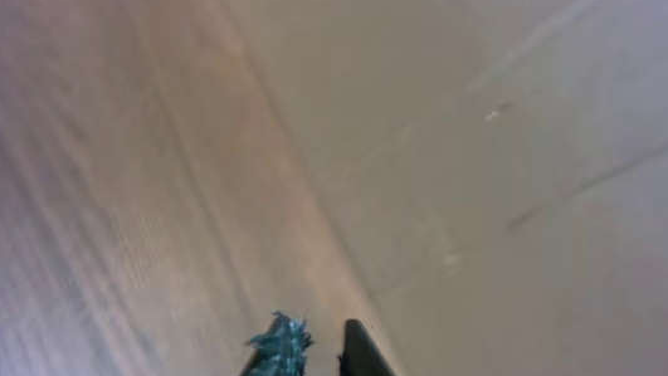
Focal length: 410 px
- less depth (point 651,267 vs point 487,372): point 651,267
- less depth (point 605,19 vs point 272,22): point 605,19
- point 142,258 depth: 315 mm
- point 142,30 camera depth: 457 mm
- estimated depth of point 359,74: 476 mm
